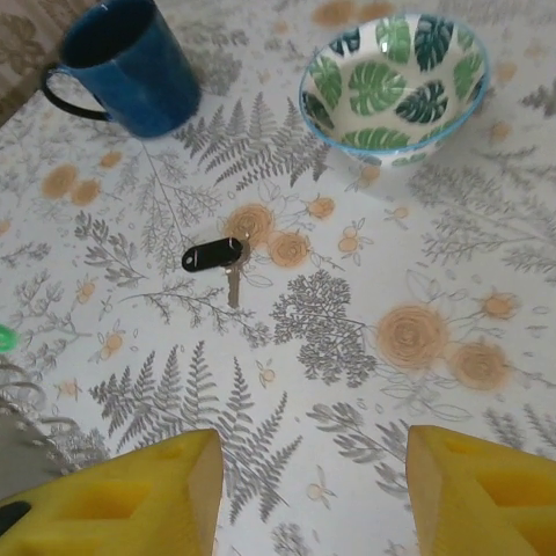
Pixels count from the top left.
the blue mug seen at [150, 97] depth from viewpoint: 0.373 m
the blue mug seen at [150, 97] side-to-side offset from the gripper axis: Left: 0.131 m
fingers-to-blue mug seen at [150, 97] vertical offset, gripper frame: Up: 0.049 m
alignment offset from the gripper's centerline to the green-patterned bowl seen at [400, 80]: Right: 0.070 m and up: 0.063 m
